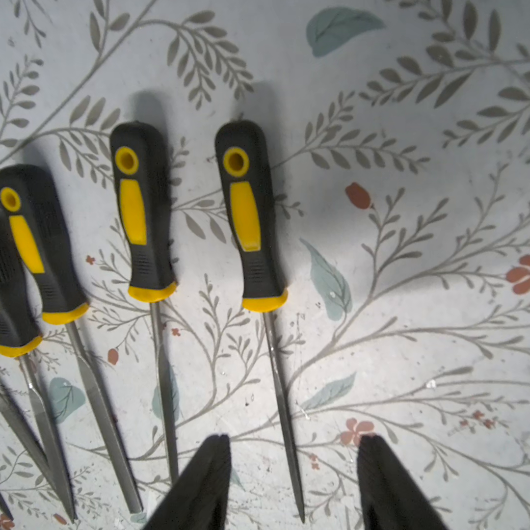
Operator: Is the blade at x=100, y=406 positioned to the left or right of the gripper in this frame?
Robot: Left.
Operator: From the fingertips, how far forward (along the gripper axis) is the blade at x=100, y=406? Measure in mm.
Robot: 55 millimeters.
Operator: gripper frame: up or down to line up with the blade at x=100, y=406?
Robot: Down.
